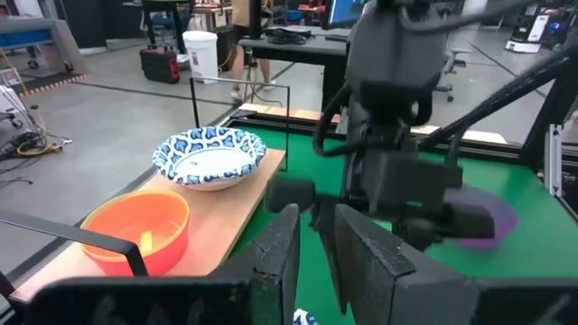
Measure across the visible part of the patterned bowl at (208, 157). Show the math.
Real size ≈ 16.7 cm
Edges: (153, 158), (261, 158)
Size in pixels = 261 - 153 = 108 px
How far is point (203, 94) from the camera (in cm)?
346.4
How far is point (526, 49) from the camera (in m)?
4.279
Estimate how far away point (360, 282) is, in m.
0.075
